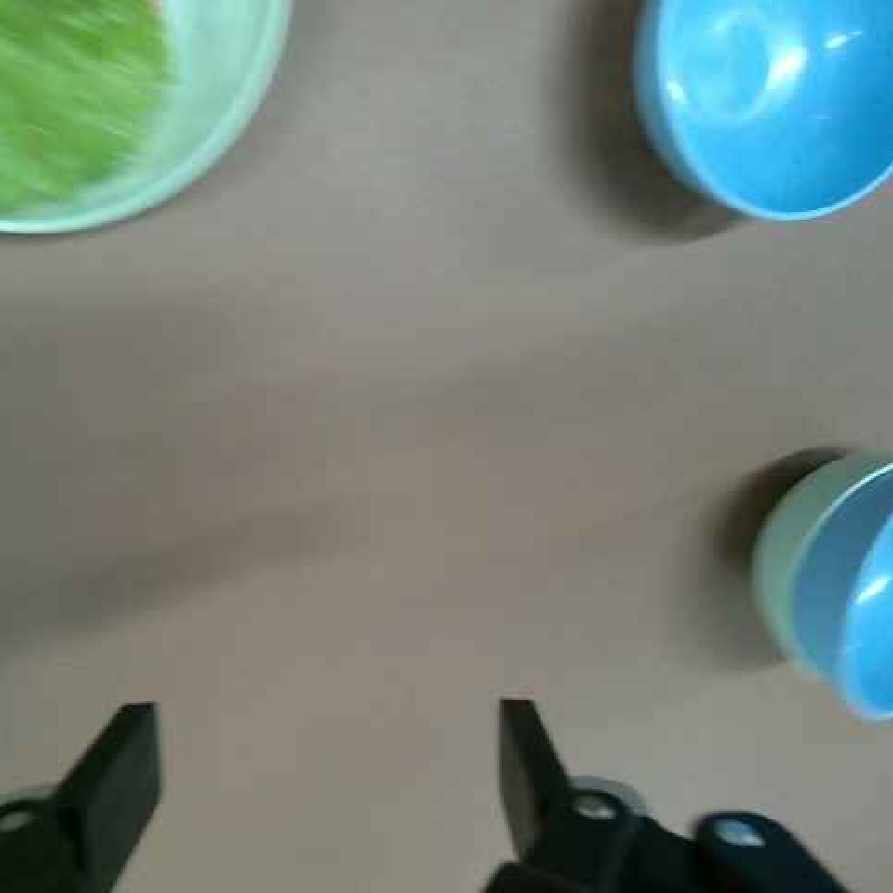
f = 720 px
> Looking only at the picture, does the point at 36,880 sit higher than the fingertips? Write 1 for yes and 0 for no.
0
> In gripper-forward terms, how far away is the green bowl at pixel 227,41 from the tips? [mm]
126
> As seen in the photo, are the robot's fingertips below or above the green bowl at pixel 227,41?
below
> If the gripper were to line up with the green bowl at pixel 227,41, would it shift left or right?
left
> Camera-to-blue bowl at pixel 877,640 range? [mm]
400
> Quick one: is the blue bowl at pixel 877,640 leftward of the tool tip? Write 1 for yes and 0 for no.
0
